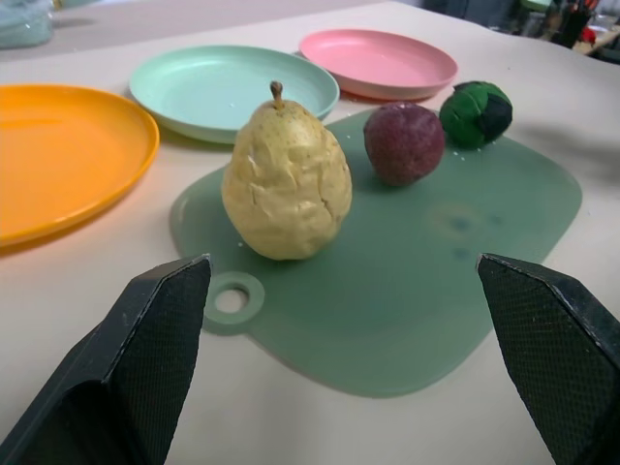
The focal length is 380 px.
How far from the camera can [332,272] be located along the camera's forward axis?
22.1cm

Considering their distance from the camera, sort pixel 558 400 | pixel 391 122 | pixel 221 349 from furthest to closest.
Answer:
pixel 391 122 > pixel 221 349 > pixel 558 400

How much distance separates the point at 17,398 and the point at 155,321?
0.138 metres

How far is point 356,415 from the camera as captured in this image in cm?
16.3

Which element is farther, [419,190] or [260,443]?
[419,190]

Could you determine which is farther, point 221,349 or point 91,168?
point 91,168

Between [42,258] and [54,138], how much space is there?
13.7cm

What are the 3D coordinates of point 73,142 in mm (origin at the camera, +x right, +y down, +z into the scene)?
(-186, -72, 297)

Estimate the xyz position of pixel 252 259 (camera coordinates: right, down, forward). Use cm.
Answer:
(-3.4, 1.4, 22.2)

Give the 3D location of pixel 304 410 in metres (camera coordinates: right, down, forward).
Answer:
(-0.003, 0.075, 0.163)

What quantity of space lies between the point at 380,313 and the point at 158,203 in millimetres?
160

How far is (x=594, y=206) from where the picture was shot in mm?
298

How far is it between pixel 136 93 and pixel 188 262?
0.990 feet

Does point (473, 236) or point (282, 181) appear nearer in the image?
point (282, 181)

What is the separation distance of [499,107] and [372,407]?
26.9 centimetres

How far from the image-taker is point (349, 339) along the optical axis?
190 millimetres

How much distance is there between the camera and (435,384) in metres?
0.176

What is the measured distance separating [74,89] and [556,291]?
0.379m

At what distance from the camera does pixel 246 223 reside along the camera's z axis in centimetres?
18.7

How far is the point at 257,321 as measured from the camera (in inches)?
7.56

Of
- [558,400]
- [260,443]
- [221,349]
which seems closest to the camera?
[558,400]

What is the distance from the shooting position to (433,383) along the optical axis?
17.7 centimetres

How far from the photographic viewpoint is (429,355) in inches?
7.37
